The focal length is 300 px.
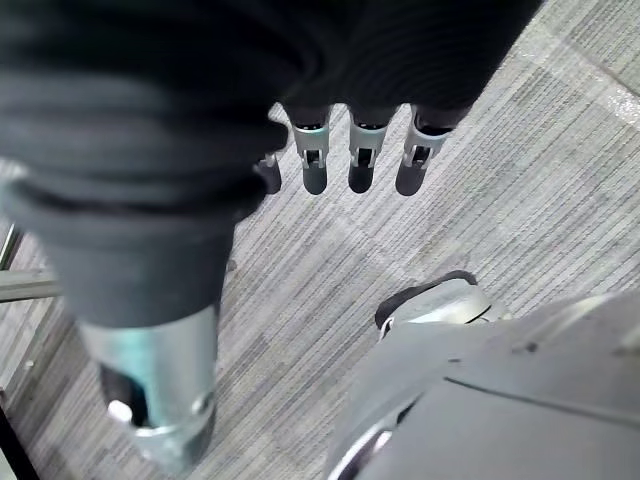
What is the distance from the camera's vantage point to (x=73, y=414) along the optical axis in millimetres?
870

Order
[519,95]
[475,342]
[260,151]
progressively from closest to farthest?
[260,151] < [475,342] < [519,95]

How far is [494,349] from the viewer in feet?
0.454

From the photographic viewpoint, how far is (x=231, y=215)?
6.0 cm

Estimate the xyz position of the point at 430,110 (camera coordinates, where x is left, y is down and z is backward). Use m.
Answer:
(-0.037, -0.044, -0.095)

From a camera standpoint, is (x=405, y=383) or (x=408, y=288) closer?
(x=405, y=383)

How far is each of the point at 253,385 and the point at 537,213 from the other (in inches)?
25.25

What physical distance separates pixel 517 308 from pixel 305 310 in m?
0.380

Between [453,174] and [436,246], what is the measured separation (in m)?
0.132

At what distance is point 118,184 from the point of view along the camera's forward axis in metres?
0.048

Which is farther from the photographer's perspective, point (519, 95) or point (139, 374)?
point (519, 95)

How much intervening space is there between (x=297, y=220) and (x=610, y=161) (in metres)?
0.531

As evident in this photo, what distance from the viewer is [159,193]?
0.167 feet

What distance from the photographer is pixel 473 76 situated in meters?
0.080

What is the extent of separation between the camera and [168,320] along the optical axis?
0.211ft

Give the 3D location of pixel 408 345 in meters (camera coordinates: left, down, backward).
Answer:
(-0.076, 0.074, -0.239)

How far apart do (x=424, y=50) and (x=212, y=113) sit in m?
0.052

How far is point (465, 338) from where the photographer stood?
0.179m

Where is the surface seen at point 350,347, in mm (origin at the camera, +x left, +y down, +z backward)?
(-76, 190, -598)

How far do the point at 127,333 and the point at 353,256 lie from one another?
550 mm

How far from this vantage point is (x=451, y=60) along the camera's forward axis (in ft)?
0.240

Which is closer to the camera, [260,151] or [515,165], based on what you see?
[260,151]

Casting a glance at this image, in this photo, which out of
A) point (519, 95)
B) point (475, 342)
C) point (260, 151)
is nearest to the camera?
point (260, 151)
